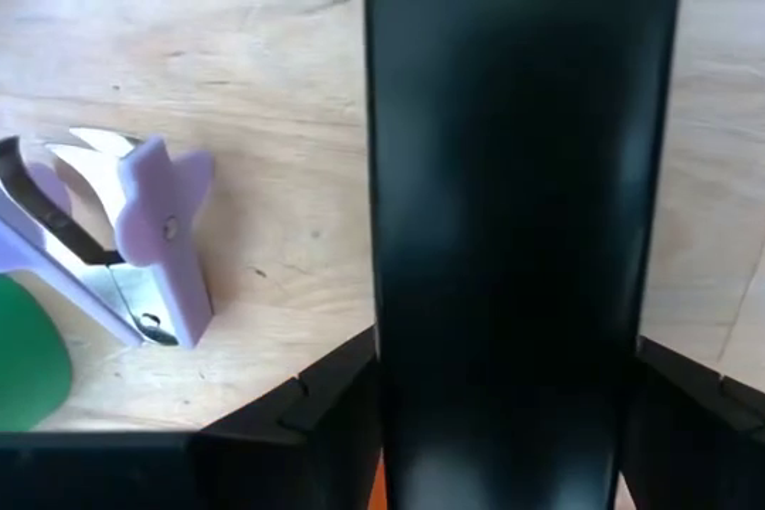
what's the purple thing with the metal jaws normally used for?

It's used for pulling staples out of paper.

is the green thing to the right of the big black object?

No, it's on the left.

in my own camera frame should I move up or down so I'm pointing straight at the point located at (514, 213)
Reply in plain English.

Needs to go up.

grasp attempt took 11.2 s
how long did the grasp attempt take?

The grasp attempt took 11.2 s.

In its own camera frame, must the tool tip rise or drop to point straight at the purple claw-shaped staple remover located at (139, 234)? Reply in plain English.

Up from the camera's view.

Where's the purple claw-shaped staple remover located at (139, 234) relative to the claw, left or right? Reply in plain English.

Pretty sure it's left.

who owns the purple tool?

Can't tell who owns it from a photo.

